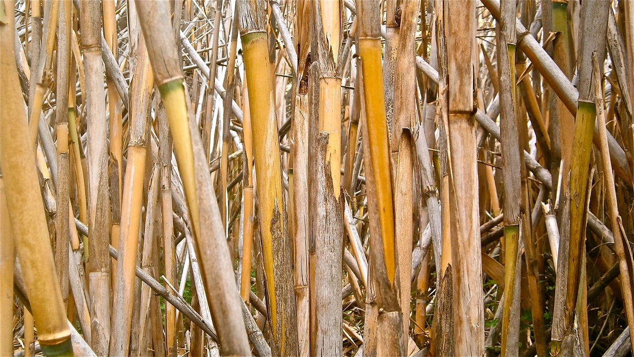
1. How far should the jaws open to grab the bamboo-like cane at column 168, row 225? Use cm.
1.3 cm
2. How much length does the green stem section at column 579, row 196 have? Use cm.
23.1 cm
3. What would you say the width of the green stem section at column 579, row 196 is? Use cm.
1.6 cm
